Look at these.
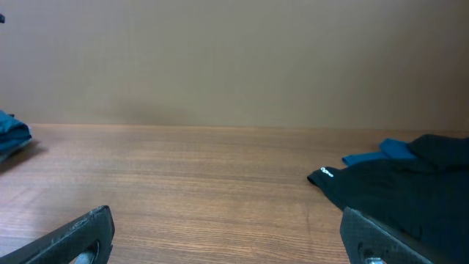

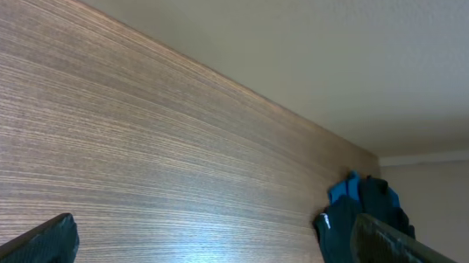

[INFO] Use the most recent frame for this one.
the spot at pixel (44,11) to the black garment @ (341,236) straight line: 64.8 cm
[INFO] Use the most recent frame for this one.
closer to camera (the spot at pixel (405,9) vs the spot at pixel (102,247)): the spot at pixel (102,247)
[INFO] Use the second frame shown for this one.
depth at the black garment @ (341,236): 61.9 cm
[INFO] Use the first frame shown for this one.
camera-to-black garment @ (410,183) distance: 38.3 cm
